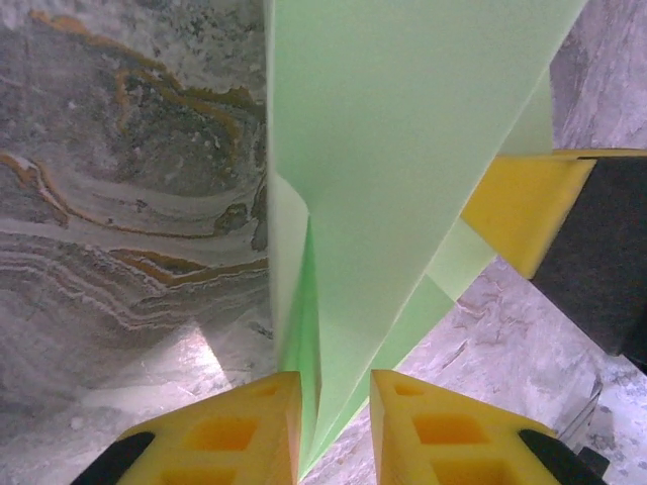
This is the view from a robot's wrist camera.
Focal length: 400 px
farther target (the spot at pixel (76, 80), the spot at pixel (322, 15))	spot at pixel (322, 15)
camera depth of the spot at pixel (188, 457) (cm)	5.8
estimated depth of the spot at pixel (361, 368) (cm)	12.0
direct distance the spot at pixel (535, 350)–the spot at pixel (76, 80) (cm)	34.2
